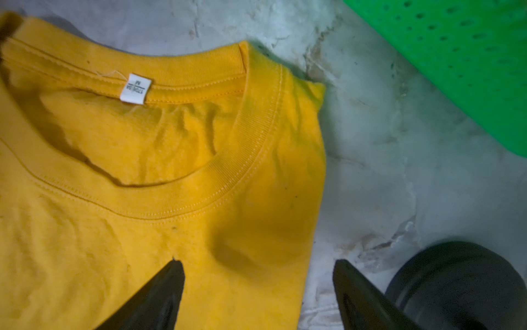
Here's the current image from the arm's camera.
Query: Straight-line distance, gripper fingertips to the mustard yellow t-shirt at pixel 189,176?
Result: 62 mm in a straight line.
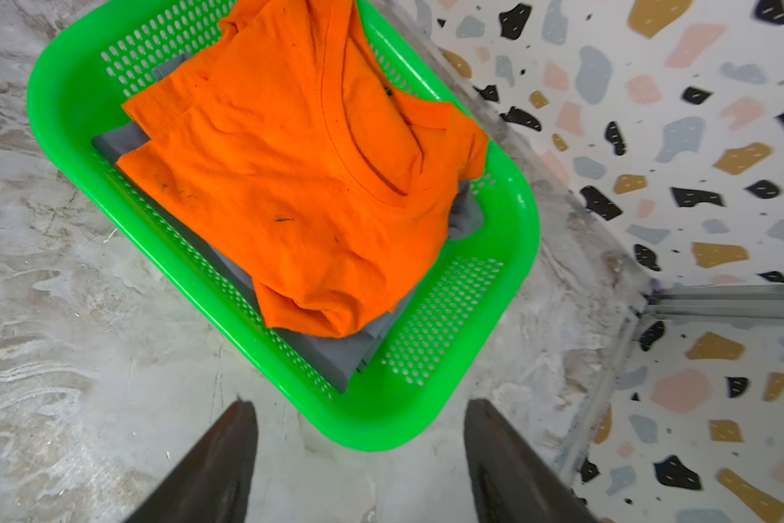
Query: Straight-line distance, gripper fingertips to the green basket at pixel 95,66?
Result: 300 mm in a straight line.
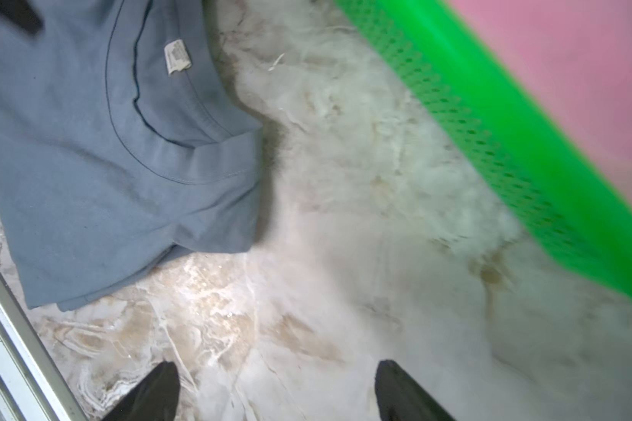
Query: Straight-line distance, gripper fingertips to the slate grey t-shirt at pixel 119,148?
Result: 211 mm in a straight line.
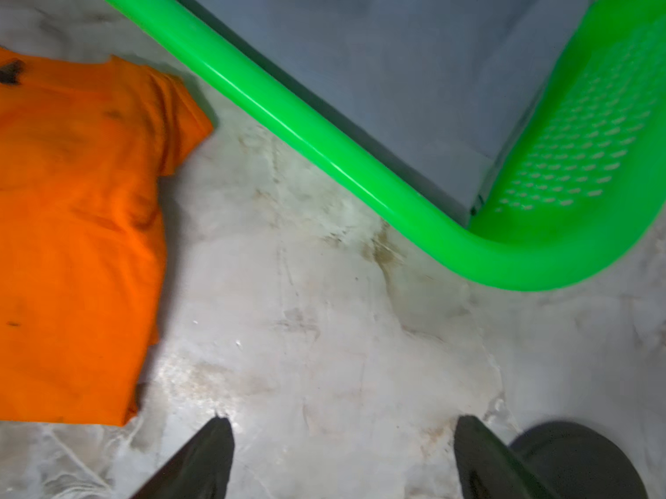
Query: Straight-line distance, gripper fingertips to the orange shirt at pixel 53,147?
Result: 237 mm in a straight line.
